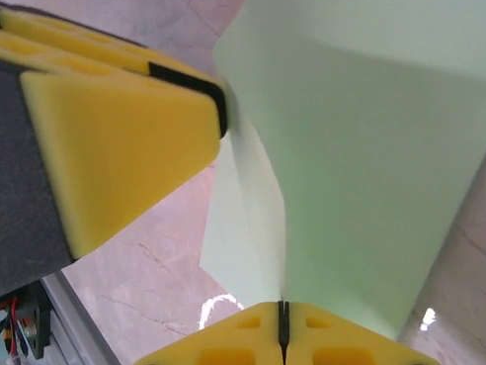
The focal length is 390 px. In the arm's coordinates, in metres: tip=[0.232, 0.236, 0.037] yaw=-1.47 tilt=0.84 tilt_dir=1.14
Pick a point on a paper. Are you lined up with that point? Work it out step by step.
Paper: pixel (372, 56)
Spot straight below the gripper: (355, 290)
Error right in the picture ≈ 0.007 m
Error up in the picture ≈ 0.066 m
Picture right, in the arm's axes = (cos(yaw), sin(yaw)) = (cos(-1.47), sin(-1.47)) = (0.101, -0.995)
Picture up, in the arm's axes = (-sin(yaw), cos(yaw)) = (0.995, 0.101)
Move = error right * picture right + error up * picture up = 0.007 * (0.101, -0.995) + 0.066 * (0.995, 0.101) = (0.066, 0.000) m
Target = tip + move = (0.232, 0.236) + (0.066, 0.000) = (0.298, 0.236) m
Length of the move = sqrt(0.066^2 + 0.000^2) = 0.066 m
Lined up (within 0.02 m)? 0.066 >= 0.02, so no
